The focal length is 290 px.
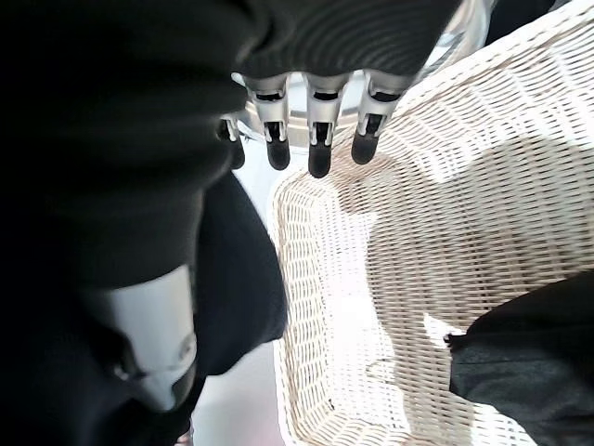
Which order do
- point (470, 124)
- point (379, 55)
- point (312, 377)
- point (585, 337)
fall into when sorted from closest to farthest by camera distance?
point (379, 55) < point (585, 337) < point (470, 124) < point (312, 377)

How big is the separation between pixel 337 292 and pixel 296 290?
5.3 cm

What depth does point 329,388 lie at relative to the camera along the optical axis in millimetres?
375

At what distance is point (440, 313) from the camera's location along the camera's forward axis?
296 mm

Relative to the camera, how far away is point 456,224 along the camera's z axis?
0.293 metres

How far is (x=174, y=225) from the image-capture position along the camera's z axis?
0.062m

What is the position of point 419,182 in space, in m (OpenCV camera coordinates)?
(0.149, -0.059, 0.319)

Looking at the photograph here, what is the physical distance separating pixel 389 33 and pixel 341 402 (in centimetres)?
39.3

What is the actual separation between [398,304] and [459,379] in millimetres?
89

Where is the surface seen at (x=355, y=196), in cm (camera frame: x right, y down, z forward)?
(9.2, -5.1, 37.2)

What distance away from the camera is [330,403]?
1.216 feet

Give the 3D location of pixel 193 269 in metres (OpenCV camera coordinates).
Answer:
(-0.022, 0.008, 0.072)

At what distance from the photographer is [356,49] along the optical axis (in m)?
0.069

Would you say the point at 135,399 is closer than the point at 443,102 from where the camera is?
Yes

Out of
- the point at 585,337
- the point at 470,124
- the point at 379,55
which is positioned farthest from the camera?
the point at 470,124

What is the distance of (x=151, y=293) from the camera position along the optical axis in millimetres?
66

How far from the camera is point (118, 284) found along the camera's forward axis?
0.063 m

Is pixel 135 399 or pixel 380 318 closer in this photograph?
pixel 135 399

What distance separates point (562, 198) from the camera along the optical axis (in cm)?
23.9

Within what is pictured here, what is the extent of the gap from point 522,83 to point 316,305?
0.999ft

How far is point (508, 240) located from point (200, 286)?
0.280 m

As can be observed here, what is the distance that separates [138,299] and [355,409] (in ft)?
1.193

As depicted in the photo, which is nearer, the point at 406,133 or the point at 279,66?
the point at 279,66
